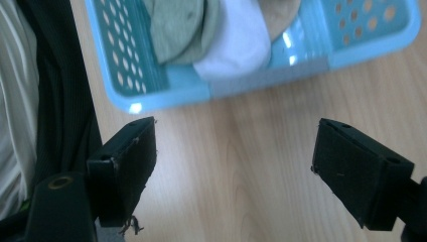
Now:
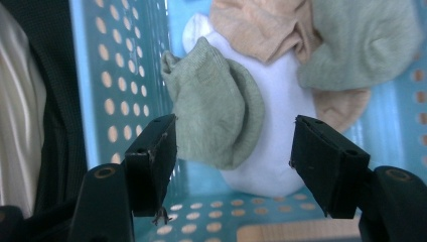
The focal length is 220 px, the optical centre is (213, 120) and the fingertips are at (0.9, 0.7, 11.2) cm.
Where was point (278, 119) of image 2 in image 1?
[233, 18]
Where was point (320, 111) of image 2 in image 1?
[267, 16]
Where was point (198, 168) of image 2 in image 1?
[177, 73]
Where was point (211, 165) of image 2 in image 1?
[188, 65]
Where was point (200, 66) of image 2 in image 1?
out of view
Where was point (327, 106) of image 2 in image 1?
[272, 11]
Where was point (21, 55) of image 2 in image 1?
[10, 1]
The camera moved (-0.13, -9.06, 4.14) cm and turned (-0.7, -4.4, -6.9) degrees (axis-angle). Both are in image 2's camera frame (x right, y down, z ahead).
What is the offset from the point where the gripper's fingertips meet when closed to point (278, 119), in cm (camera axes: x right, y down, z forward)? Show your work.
Match in image 1: (233, 18)
Lens distortion: small
Corrected for the turn = (233, 18) rotated by (0.7, 4.4, 6.9) degrees = (263, 18)
Parallax in y = 18 − 119 = -101 px
Pixels from centre = 18 − 120 = -102 px
Depth = (focal length × move down − pixels from centre × move ahead) / parallax = (220 × (-9.06) − (-102) × 4.14) / (-101) = (-1993.2 − (-422.28)) / (-101) = -1570.92 / (-101) = 15.6 cm
Right of the camera = (x − centre x) × depth / focal length = (278 − 213) × 15.6 / 220 = 4.6 cm
Down from the camera = (y − centre y) × depth / focal length = (119 − 120) × 15.6 / 220 = -0.1 cm
Offset = (right, down, depth) − fingertips = (4.6, -0.1, 15.6) − (0.9, 0.7, 11.2) = (3.7, -0.8, 4.4) cm
Is that point where the fingertips would close? no
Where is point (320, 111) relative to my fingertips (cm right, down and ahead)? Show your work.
Match in image 1: (267, 16)
Lens distortion: small
Corrected for the turn = (267, 16) rotated by (0.7, 4.4, 6.9) degrees = (298, 19)
Parallax in y = 19 − 111 = -92 px
Pixels from centre = 19 − 120 = -101 px
Depth = (focal length × move down − pixels from centre × move ahead) / parallax = (220 × (-9.06) − (-101) × 4.14) / (-92) = (-1993.2 − (-418.14)) / (-92) = -1575.06 / (-92) = 17.1 cm
Right of the camera = (x − centre x) × depth / focal length = (320 − 213) × 17.1 / 220 = 8.3 cm
Down from the camera = (y − centre y) × depth / focal length = (111 − 120) × 17.1 / 220 = -0.7 cm
Offset = (right, down, depth) − fingertips = (8.3, -0.7, 17.1) − (0.9, 0.7, 11.2) = (7.4, -1.4, 5.9) cm
Is that point where the fingertips would close? no
